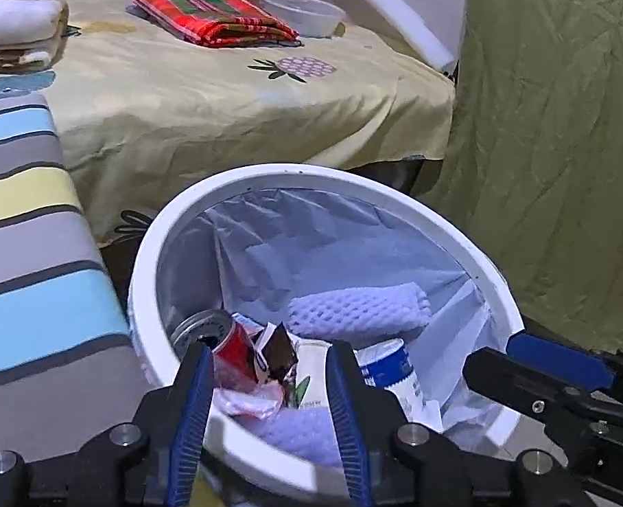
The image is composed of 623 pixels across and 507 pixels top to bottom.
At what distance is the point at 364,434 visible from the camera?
82 mm

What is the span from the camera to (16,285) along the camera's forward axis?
0.576 feet

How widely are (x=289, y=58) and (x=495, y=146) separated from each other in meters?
0.506

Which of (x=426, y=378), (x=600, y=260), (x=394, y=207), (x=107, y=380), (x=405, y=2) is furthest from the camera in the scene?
(x=405, y=2)

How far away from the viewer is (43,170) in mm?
242

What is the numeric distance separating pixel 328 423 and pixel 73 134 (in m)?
0.441

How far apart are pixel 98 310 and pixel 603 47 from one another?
99.5 centimetres

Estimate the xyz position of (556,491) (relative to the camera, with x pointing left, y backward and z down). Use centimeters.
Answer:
(-4.6, -5.8, 4.3)

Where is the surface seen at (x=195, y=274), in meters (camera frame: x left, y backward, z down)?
(0.080, -0.286, 0.015)

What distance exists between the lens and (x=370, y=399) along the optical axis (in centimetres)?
9.3

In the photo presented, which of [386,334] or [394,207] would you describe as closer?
[386,334]

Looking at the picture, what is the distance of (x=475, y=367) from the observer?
0.517 feet

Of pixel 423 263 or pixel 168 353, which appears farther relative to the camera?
pixel 423 263

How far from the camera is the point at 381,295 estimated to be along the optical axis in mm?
304

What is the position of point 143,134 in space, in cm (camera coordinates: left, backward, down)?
(21.3, -49.6, -15.3)

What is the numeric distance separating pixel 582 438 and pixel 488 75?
936 millimetres

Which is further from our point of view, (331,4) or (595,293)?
(331,4)

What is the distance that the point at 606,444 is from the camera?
3.57 inches

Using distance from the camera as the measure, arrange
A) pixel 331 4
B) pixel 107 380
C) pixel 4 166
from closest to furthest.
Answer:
pixel 107 380
pixel 4 166
pixel 331 4

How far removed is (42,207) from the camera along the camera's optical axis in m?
0.218

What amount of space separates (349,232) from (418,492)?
28.4 centimetres

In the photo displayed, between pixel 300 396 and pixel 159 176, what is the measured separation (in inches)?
15.85

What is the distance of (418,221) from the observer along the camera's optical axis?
1.060 feet
